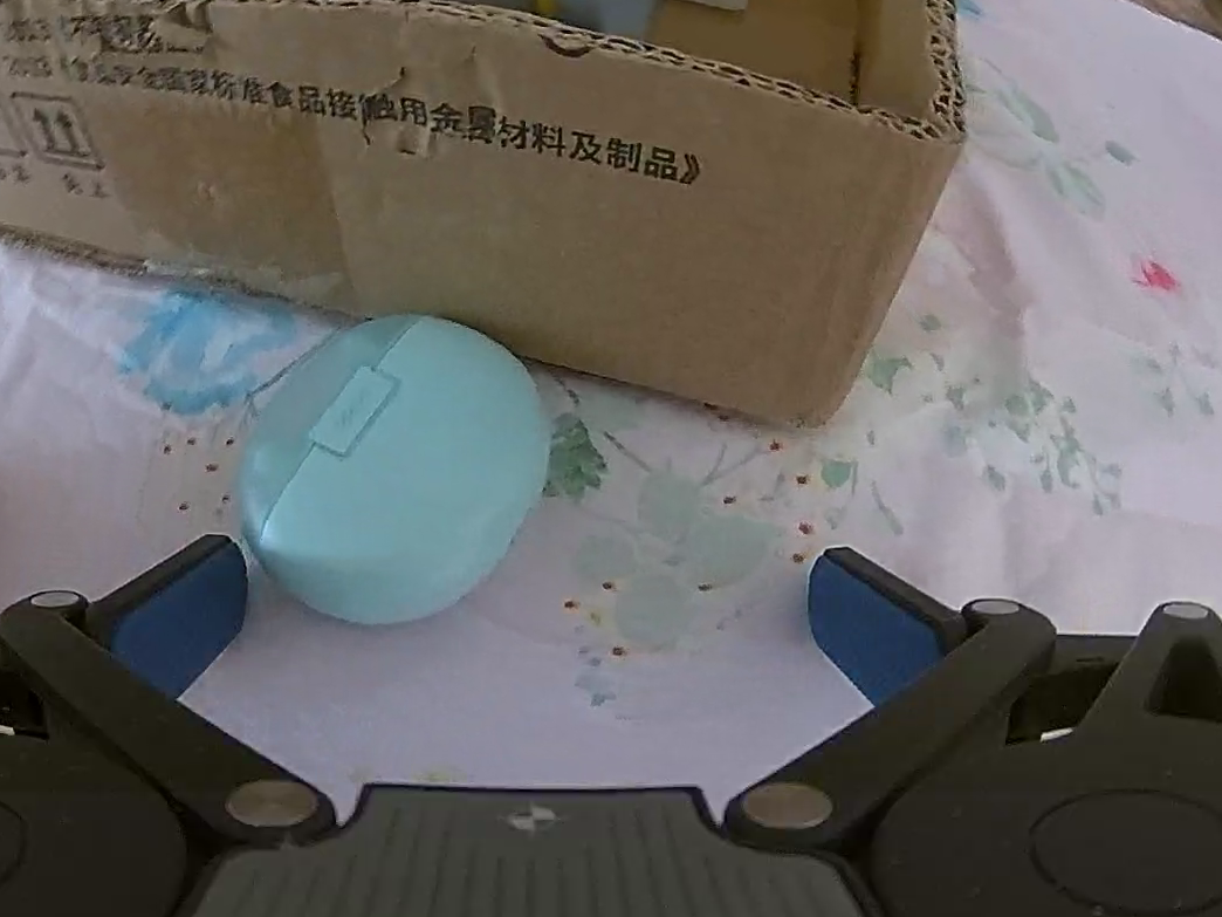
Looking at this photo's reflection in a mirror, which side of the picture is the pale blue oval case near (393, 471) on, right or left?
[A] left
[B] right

[B] right

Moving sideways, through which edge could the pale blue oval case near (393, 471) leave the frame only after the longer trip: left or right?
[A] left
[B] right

[B] right

